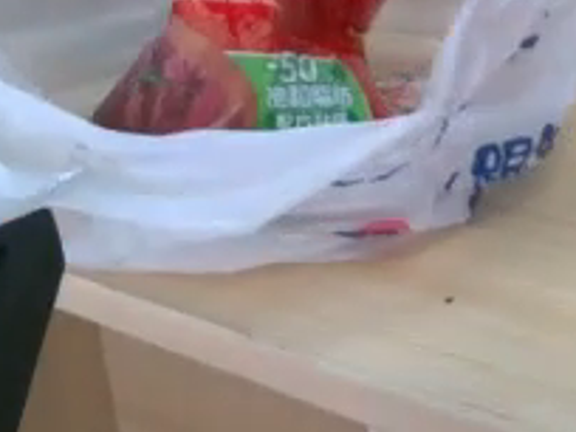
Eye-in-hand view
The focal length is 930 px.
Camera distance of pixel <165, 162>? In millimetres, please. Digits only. 332
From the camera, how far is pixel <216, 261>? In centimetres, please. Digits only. 34.1
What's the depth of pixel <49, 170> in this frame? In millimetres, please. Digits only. 332
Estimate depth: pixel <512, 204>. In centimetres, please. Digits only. 40.3
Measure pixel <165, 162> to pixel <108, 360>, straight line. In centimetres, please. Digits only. 97.7
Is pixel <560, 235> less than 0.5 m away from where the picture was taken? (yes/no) Yes
